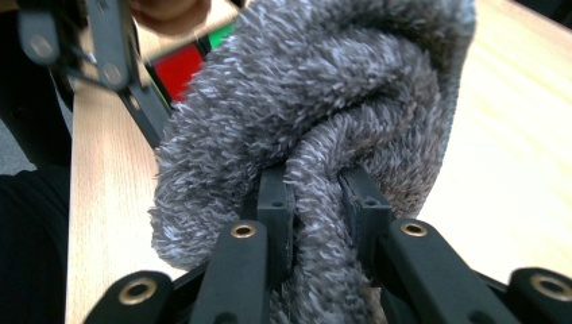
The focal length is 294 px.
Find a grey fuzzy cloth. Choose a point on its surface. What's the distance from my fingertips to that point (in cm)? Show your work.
Where the fingertips would meet: at (308, 184), depth ≈ 11.2 cm
Grey fuzzy cloth: at (324, 115), depth ≈ 8.1 cm
Forward = object depth − fingertip depth = 8.1 − 11.2 = -3.1 cm
Right of the fingertips ≈ 0.2 cm
Down from the fingertips ≈ -2.1 cm
Straight-line distance = √(forward² + right² + down²) = √((-3.1)² + 0.2² + (-2.1)²) = 3.7 cm
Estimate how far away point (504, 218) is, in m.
0.21
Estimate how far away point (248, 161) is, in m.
0.08
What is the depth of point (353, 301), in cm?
7.1
